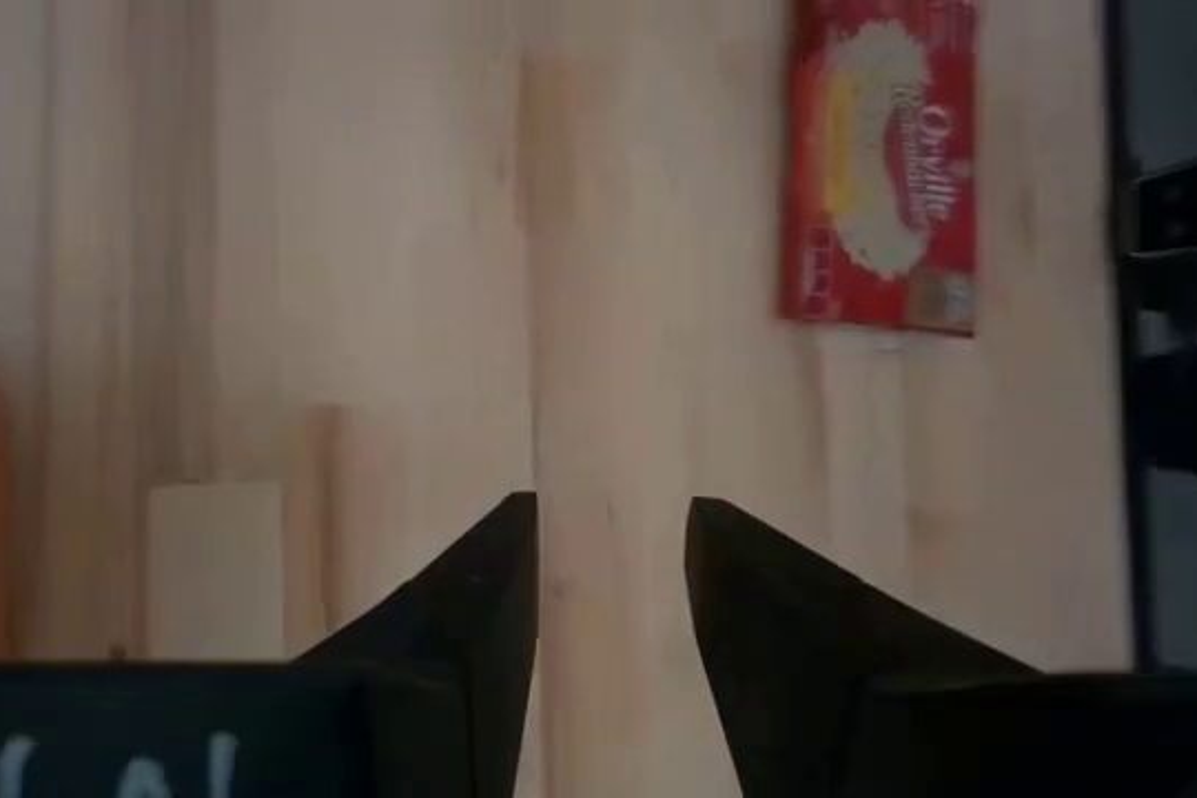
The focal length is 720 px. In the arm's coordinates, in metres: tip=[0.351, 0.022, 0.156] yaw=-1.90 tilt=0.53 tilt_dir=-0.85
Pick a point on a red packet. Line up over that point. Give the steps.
Red packet: pixel (881, 198)
Going straight down, the gripper lands at: (464, 502)
Offset right in the picture ≈ 0.183 m
Offset up in the picture ≈ 0.135 m
Picture right, in the arm's axes = (cos(yaw), sin(yaw)) = (cos(-1.90), sin(-1.90)) = (-0.323, -0.946)
Picture up, in the arm's axes = (-sin(yaw), cos(yaw)) = (0.946, -0.323)
Move = offset right × picture right + offset up × picture up = 0.183 × (-0.323, -0.946) + 0.135 × (0.946, -0.323) = (0.069, -0.217) m
Target = tip + move = (0.351, 0.022) + (0.069, -0.217) = (0.420, -0.195) m
Length of the move = √(0.069² + (-0.217)²) = 0.228 m
Lined up already (within 0.02 m)? 0.228 ≥ 0.02, so no
